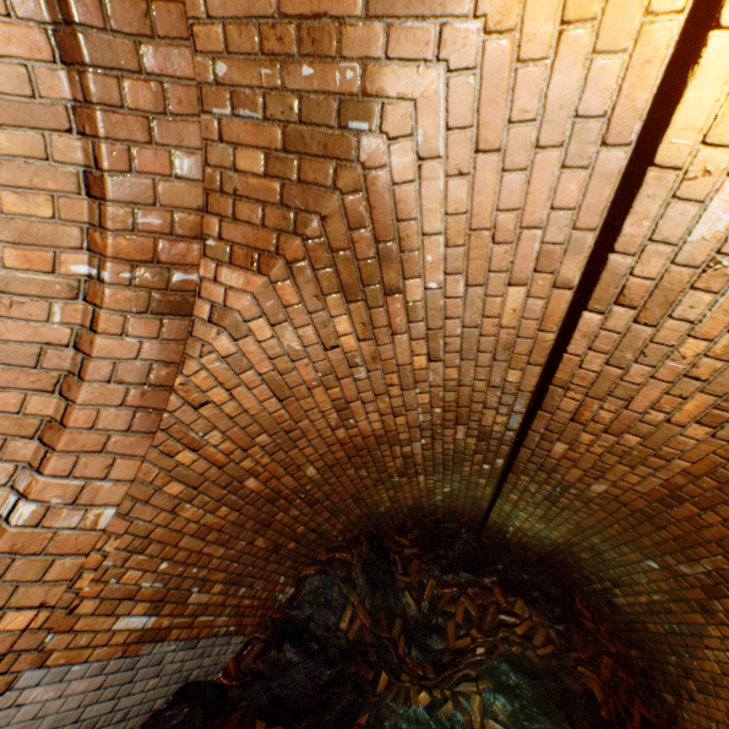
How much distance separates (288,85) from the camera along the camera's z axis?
52.0 inches

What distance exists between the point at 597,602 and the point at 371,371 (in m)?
5.02

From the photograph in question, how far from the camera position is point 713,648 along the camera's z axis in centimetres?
320

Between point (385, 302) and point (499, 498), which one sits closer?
point (385, 302)

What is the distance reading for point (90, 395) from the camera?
5.09 ft

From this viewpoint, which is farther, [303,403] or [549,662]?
[549,662]

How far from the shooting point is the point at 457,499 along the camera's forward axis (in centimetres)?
501

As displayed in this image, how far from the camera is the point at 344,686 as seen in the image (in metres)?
4.07

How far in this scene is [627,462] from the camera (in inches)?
94.1

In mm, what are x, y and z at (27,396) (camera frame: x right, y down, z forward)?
(-1259, 118, 1478)

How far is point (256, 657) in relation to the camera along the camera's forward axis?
4.17 m

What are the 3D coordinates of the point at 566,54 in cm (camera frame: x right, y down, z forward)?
(53, -82, 103)

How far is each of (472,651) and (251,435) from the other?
4.41 meters

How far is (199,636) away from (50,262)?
3345 millimetres

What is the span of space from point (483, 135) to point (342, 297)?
86 centimetres

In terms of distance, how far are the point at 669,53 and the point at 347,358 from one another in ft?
5.54

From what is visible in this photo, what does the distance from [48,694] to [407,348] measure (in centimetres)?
277

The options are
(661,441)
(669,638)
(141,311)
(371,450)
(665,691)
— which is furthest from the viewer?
(665,691)

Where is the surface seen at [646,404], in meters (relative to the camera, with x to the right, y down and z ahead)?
(1.37, 0.20, 1.90)

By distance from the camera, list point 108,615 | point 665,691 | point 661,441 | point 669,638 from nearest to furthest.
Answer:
point 661,441 < point 108,615 < point 669,638 < point 665,691

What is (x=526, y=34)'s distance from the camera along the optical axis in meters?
1.00

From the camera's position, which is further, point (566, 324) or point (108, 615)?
point (108, 615)

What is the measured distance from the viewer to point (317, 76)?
1258 millimetres
